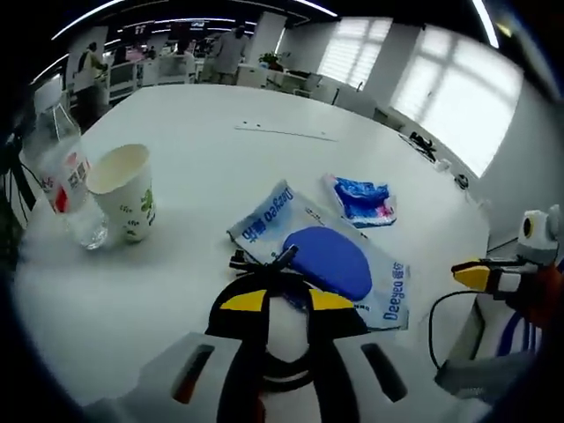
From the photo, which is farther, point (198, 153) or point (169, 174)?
point (198, 153)

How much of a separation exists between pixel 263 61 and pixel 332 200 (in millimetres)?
3794

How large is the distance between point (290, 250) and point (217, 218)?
0.10 metres

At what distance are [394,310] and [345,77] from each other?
166.02 inches

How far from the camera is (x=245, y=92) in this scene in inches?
27.18

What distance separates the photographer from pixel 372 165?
46.7 cm

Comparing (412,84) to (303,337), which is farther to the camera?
(412,84)

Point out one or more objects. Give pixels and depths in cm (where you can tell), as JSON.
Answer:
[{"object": "paper cup", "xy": [123, 189]}, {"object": "white-and-blue packet", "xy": [327, 261], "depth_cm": 19.2}, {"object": "white table", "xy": [264, 115], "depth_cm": 50.4}, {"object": "small blue-and-pink pouch", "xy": [363, 202], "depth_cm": 28.7}, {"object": "black cable", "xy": [241, 261]}, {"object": "thin pale strip", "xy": [280, 130], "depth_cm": 43.8}]

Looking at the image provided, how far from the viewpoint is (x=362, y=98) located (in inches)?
63.49

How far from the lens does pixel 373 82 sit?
2429 millimetres

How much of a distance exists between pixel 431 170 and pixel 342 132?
2.115 ft

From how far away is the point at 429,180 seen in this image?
2.052 feet

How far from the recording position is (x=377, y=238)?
0.26m

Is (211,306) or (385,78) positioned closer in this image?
(211,306)

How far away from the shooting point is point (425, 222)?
34.9 centimetres

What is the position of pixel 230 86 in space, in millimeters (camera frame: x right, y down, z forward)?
(-283, -612, 744)

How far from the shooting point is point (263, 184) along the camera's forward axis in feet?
0.88

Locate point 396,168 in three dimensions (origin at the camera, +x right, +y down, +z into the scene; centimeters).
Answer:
(35.9, -13.7, 52.9)
